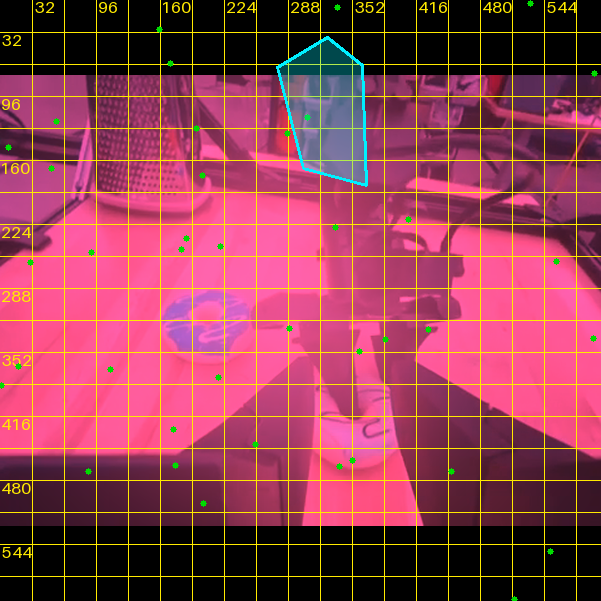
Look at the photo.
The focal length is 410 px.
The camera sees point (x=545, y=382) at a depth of 0.38 m.
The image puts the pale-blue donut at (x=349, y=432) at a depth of 0.28 m.
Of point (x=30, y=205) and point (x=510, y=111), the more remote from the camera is point (x=30, y=205).
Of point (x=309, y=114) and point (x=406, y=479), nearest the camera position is point (x=406, y=479).
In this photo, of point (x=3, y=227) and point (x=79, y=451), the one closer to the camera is point (x=79, y=451).
